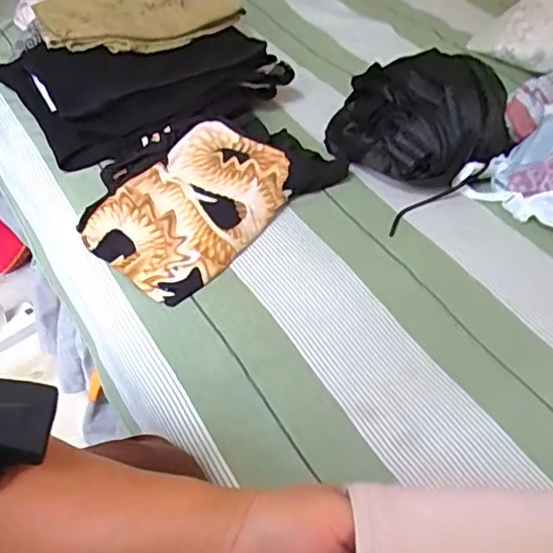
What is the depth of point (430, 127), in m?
0.654
